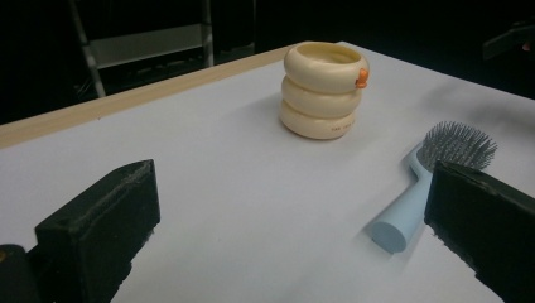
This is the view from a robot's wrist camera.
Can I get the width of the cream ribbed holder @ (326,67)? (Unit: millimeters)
99 millimeters
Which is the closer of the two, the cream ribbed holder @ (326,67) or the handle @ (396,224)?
the handle
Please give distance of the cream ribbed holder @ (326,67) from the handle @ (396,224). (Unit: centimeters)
17.5 centimeters
